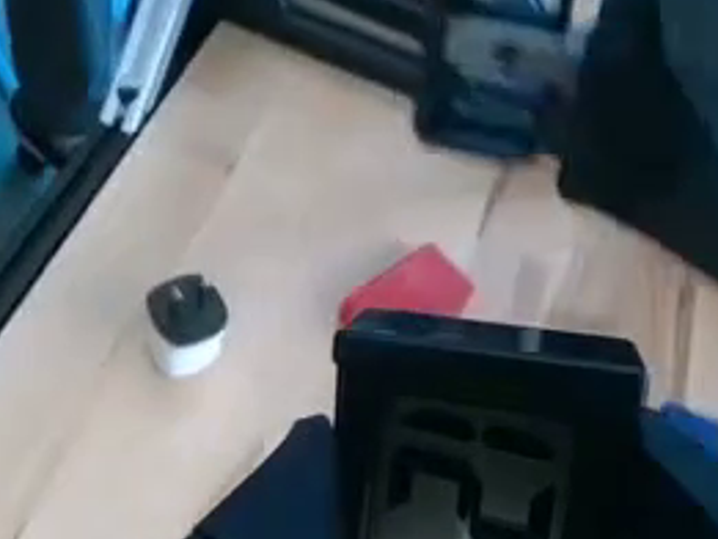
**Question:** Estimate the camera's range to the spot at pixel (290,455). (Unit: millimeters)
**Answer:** 93

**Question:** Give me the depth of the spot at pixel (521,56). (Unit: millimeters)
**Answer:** 210

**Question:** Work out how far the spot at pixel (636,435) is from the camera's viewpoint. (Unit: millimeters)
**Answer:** 92

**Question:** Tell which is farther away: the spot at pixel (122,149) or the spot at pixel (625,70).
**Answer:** spot at pixel (122,149)

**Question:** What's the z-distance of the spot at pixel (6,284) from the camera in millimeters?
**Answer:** 399

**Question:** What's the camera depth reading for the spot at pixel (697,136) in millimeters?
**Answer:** 161

